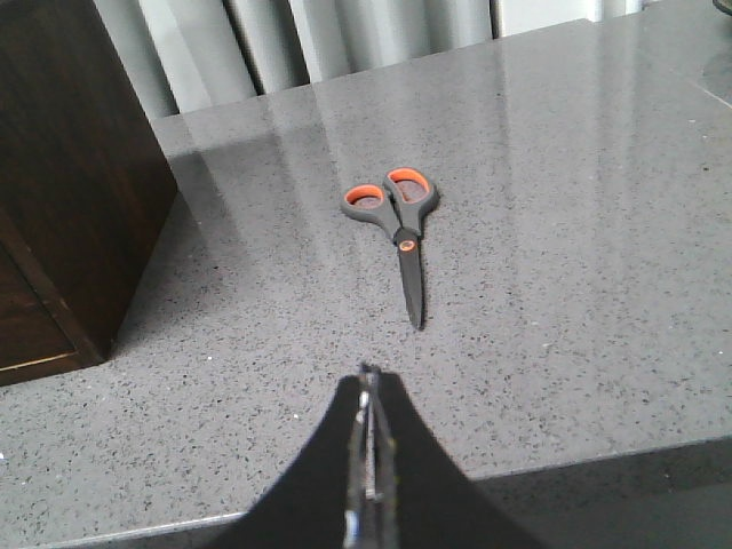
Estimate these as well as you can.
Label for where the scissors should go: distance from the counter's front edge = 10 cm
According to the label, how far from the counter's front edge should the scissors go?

The label says the scissors should go 10 cm from the counter's front edge.

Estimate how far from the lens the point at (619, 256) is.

About 35.7 centimeters.

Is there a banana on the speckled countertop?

No, there isn't.

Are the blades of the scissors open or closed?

The blades of the scissors are closed.

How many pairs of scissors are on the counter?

One pair.

